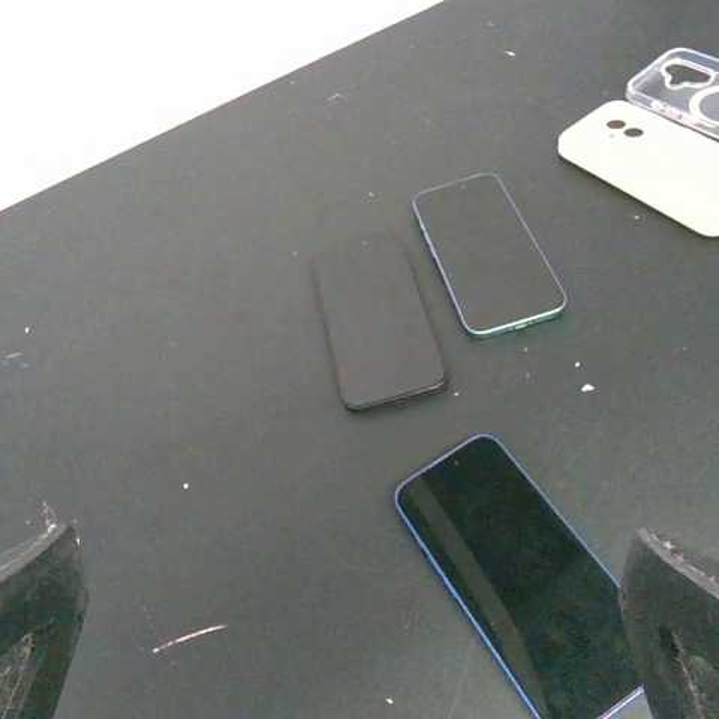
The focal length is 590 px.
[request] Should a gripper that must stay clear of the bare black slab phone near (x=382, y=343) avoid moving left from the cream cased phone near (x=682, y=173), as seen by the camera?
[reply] yes
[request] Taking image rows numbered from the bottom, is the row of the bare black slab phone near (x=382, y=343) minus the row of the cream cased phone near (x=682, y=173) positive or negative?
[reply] negative
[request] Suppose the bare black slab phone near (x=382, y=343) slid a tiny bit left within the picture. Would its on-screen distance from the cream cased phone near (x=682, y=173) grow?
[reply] yes
